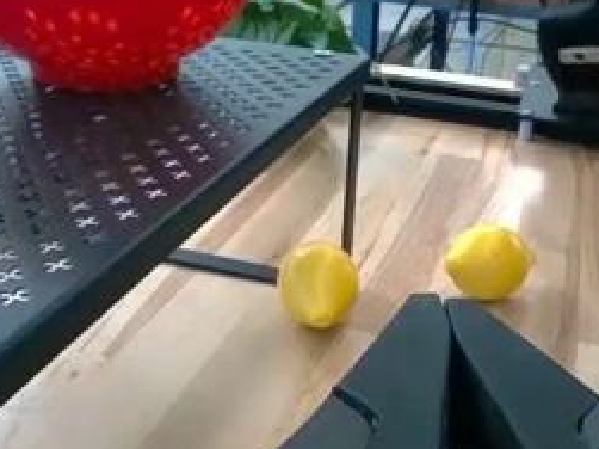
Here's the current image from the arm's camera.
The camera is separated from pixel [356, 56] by 15.7 in.
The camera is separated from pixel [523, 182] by 24.0 in.
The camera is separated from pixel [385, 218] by 21.5 in.
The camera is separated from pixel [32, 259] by 7.9 in.
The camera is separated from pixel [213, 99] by 12.9 in.
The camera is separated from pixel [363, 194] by 22.9 in.
